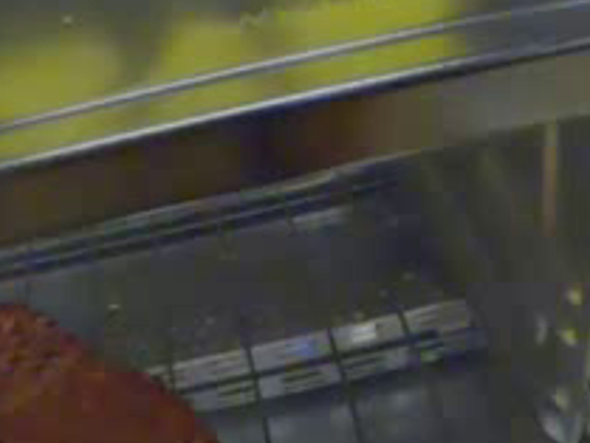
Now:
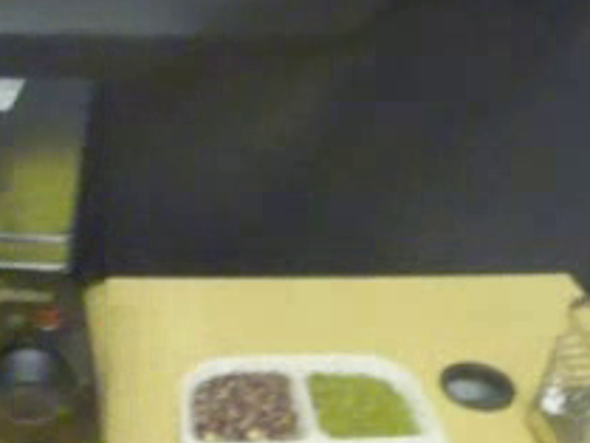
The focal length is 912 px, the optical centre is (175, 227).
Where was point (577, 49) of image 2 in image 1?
out of view
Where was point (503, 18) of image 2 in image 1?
out of view
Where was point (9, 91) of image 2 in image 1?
out of view
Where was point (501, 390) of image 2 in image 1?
out of view
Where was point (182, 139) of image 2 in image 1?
out of view
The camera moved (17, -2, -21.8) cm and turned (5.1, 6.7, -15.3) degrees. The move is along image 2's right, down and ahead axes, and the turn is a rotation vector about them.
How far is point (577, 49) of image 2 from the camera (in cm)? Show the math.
In image 1: out of view, so can't triangulate
Depth by eye ≈ 70.8 cm
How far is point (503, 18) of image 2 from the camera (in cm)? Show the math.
In image 1: out of view, so can't triangulate
Depth by eye ≈ 69.3 cm
